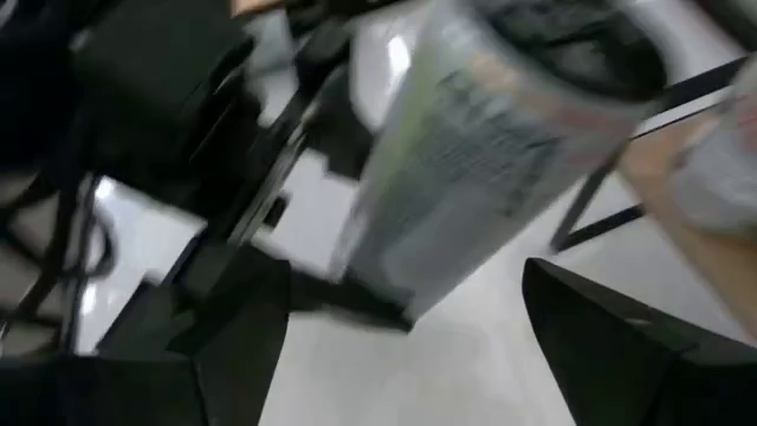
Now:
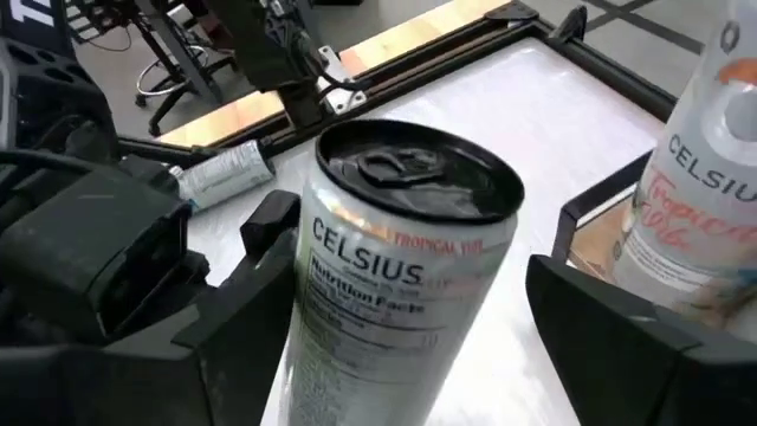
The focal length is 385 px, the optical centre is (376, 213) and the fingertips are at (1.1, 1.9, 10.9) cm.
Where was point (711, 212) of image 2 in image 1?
out of view
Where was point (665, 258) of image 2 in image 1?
[743, 167]
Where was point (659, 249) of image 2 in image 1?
[740, 156]
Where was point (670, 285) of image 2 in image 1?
[741, 202]
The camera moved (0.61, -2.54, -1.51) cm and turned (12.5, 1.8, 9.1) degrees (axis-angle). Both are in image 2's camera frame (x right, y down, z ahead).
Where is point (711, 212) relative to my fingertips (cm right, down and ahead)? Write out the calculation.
In image 1: out of view, so can't triangulate
Depth by eye: about 13.2 cm
Right of the camera: about 11.7 cm
Down from the camera: about 0.0 cm
Offset = (right, down, depth) - fingertips = (11.7, 0.0, 13.2) - (1.1, 1.9, 10.9) = (10.6, -1.9, 2.3) cm
Between the fingers? no
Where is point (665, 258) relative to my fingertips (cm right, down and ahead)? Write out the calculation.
In image 1: (743, 167)
Lens distortion: small
Corrected for the turn = (743, 167) rotated by (-12.5, -1.8, -9.1) degrees = (710, 197)
Disparity in y = 197 - 258 = -61 px
Pixels from centre = 197 - 213 = -16 px
Depth = (focal length * move down - pixels from centre * move ahead) / disparity = (385 * (-2.54) - (-16) * (-1.51)) / (-61) = (-977.9 - 24.16) / (-61) = -1002.06 / (-61) = 16.4 cm
Right of the camera: about 12.5 cm
Down from the camera: about 2.0 cm
Offset = (right, down, depth) - fingertips = (12.5, 2.0, 16.4) - (1.1, 1.9, 10.9) = (11.4, 0.1, 5.5) cm
Between the fingers? no
